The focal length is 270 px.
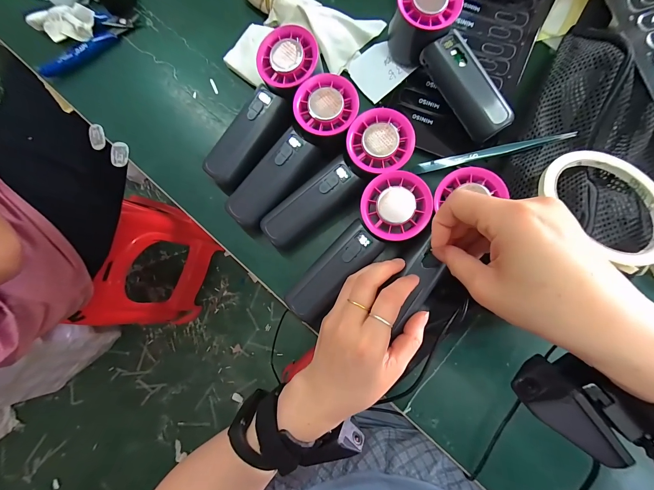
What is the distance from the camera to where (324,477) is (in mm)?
320

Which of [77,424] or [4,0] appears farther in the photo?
[77,424]

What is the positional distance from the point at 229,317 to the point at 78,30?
0.83 metres

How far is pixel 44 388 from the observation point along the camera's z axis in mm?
845

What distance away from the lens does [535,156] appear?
23.5cm

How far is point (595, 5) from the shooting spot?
269 mm

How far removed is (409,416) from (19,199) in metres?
0.58

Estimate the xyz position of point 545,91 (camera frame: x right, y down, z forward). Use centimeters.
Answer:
(19.8, -13.9, 24.9)

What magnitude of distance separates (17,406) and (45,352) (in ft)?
1.73

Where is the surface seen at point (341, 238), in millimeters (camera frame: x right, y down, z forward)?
(13, -6, 251)

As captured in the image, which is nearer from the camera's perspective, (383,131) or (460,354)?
(383,131)

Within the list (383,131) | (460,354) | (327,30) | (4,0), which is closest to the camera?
(383,131)

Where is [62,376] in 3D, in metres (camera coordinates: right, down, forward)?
(-0.856, 0.427, 0.890)

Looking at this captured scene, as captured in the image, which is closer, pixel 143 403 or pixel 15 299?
pixel 15 299

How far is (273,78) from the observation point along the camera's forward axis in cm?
25.3

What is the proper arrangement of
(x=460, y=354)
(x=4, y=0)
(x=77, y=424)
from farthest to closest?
(x=77, y=424) > (x=4, y=0) > (x=460, y=354)

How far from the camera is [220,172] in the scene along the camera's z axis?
0.880 feet

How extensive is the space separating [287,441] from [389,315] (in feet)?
0.44

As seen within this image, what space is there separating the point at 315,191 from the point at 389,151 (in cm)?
7.2

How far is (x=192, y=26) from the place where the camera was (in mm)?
322

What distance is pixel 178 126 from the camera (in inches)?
12.21

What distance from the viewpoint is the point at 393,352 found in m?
0.22

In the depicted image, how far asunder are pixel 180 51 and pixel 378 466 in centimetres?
53.1
